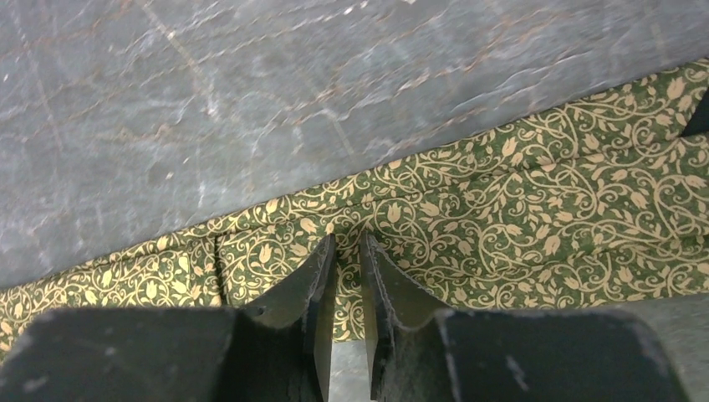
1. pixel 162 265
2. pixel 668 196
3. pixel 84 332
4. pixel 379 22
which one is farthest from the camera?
pixel 162 265

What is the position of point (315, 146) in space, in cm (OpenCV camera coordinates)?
(-1.6, -2.5, 16.0)

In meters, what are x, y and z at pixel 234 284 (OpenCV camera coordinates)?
(-0.056, 0.039, 0.170)

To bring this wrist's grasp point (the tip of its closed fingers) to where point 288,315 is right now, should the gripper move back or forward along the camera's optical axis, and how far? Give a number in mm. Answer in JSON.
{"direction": "back", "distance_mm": 78}

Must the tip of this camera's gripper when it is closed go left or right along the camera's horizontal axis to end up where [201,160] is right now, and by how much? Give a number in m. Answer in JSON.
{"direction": "left", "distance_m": 0.071}

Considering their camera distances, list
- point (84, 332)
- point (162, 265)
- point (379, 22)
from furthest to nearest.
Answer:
1. point (162, 265)
2. point (379, 22)
3. point (84, 332)

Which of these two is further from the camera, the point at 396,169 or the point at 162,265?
the point at 162,265

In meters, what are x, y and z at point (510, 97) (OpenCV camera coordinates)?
(0.062, -0.041, 0.142)

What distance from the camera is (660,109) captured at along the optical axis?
127 mm

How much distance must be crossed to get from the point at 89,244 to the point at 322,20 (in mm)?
166

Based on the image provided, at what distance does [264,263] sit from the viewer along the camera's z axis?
165mm

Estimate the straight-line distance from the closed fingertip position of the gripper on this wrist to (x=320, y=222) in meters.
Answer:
0.017

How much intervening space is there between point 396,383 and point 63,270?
211mm

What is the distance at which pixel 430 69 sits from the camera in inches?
5.84

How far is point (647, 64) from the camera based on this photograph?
13.1 cm

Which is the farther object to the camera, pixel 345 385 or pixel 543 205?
pixel 345 385

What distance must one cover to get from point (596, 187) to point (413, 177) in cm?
6.7

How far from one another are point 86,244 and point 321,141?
140mm

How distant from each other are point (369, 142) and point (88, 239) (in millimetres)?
158

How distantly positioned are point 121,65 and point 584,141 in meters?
0.215

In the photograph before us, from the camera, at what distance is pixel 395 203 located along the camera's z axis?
15.0 cm

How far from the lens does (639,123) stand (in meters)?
0.129

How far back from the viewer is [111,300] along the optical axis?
186 millimetres

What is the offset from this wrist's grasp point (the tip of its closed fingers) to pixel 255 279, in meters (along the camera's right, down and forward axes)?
(-0.043, 0.019, 0.017)

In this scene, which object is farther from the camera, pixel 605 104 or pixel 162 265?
pixel 162 265

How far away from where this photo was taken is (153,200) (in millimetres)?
180

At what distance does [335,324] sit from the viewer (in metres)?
0.157
